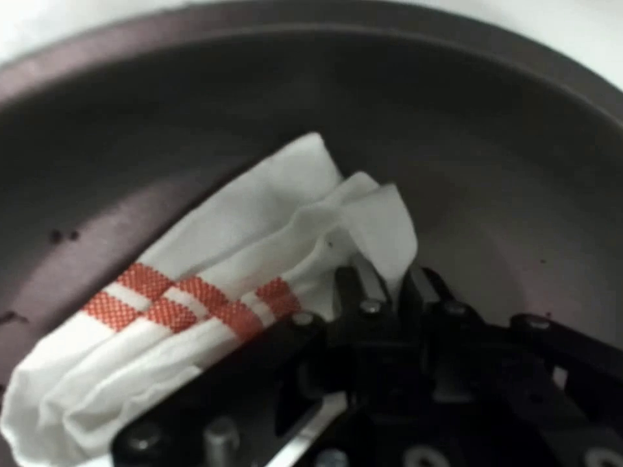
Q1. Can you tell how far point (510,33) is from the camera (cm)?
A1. 11.6 centimetres

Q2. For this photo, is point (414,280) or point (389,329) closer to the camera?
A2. Point (389,329)

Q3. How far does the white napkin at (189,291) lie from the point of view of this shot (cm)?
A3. 16.1 centimetres

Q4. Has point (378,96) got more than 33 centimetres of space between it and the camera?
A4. No

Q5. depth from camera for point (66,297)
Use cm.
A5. 16.3 centimetres

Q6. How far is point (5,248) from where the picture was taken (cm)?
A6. 14.7 centimetres

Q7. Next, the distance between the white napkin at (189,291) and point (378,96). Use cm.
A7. 8.8 centimetres

